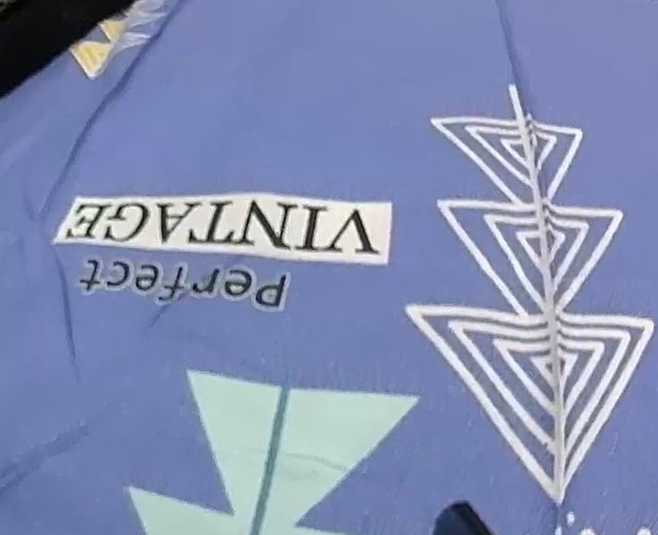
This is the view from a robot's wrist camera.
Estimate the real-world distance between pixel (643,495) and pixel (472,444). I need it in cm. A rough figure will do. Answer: approx. 7 centimeters
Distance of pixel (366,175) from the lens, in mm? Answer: approx. 275 millimeters
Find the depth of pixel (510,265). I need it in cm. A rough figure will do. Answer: approx. 23 centimeters
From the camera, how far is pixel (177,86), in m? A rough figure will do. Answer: approx. 0.35 meters
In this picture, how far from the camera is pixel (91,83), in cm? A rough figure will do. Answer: approx. 38 centimeters
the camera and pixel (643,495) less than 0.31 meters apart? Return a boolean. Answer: true
